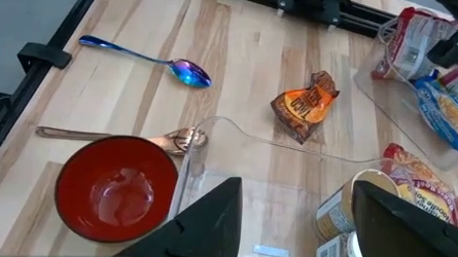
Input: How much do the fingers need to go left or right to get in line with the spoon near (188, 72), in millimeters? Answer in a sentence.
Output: The lateral move that lines the hand up with the spoon near (188, 72) is 128 millimeters left.
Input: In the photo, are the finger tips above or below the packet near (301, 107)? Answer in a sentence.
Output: In the photo, the finger tips are below the packet near (301, 107).
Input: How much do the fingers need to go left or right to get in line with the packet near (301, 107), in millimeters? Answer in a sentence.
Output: The lateral move that lines the hand up with the packet near (301, 107) is 39 millimeters right.
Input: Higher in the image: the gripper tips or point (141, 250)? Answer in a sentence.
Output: In the image, the gripper tips appear higher than point (141, 250).
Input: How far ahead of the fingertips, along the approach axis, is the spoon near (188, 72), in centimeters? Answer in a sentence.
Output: Along where the gripper points, the separation between its tips and the spoon near (188, 72) is 39.7 centimeters.
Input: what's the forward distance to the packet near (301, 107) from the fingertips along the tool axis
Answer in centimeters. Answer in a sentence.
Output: Moving straight along its axis, the tool tip reaches the level of the packet near (301, 107) after 39.9 centimeters.
